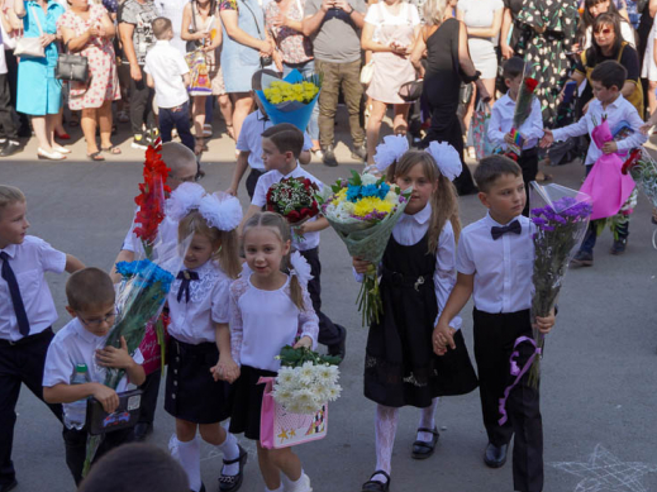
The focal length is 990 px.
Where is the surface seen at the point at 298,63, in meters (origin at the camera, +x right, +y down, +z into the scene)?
(-0.35, -2.12, 11.53)

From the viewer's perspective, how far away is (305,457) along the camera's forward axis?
214 inches

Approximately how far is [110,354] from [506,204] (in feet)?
6.34

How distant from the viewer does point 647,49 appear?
1126cm

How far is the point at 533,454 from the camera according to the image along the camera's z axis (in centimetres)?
469

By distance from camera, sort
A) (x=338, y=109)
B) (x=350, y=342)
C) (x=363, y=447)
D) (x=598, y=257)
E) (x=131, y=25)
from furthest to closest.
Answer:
(x=338, y=109), (x=131, y=25), (x=598, y=257), (x=350, y=342), (x=363, y=447)

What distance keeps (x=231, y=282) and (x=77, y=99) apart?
24.1 feet

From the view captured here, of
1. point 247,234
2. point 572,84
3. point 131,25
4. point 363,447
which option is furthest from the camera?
point 131,25

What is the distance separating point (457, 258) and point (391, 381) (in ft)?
2.32

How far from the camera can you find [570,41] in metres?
10.1

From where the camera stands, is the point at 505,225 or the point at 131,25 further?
the point at 131,25

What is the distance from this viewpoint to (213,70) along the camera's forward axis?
1181cm

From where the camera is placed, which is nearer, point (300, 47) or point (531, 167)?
point (531, 167)

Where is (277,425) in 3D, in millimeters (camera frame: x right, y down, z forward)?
(-228, 811, 4481)

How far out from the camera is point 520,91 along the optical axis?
8033 mm

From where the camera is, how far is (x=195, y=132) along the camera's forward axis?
12.1 metres

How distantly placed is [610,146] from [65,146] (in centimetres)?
734

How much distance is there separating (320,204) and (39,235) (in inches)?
180

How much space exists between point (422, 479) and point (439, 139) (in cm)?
527

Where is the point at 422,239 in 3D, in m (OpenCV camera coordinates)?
(0.47, -0.03, 4.98)

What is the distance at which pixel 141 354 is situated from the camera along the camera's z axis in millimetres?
4809

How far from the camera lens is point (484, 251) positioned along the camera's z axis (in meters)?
4.72

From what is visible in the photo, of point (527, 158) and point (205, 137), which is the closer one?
point (527, 158)
